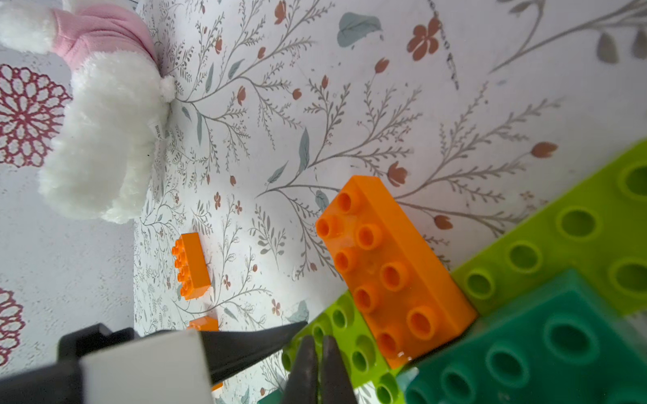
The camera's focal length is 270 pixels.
how far past the surface at (406,176) is the surface at (72,17), depth-wise
Answer: 6.7 inches
So is the surface at (73,208) further from the camera than 20 inches, would you say? Return a boolean.
Answer: False
Tell me the distance from the viewpoint to the surface at (374,54).
Answer: 5.9 inches
What is the Euclidean distance between the surface at (416,47) and the surface at (143,189)?
Answer: 16.3 inches
Work out how far the surface at (72,17) is from the surface at (406,176).
Answer: 16.5 inches
Could you estimate how far the surface at (416,47) is from the camera?
Answer: 5.2 inches
Report the depth value at the surface at (122,16).
Answer: 14.0 inches
what is distance of the surface at (143,189) to the camera
Answer: 15.6 inches
